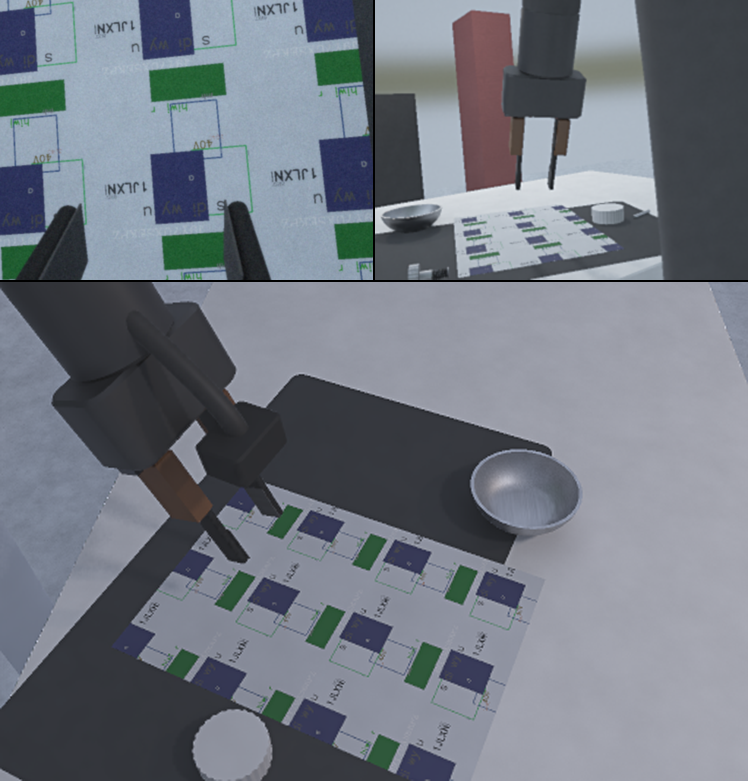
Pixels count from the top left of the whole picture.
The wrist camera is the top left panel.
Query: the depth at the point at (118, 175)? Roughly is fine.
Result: 7 inches.
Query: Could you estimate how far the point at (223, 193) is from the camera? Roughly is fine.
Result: 7 inches.
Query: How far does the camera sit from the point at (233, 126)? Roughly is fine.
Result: 7 inches.
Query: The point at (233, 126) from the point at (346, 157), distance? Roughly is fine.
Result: 2 inches.
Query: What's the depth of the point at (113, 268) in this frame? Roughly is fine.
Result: 7 inches.
